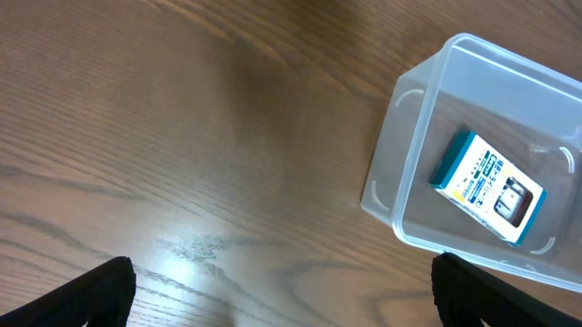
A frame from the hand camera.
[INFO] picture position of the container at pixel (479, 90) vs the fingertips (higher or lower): Higher
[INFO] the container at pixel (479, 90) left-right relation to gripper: Right
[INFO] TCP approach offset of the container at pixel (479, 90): 10.5 in
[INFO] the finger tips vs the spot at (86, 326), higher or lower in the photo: Higher
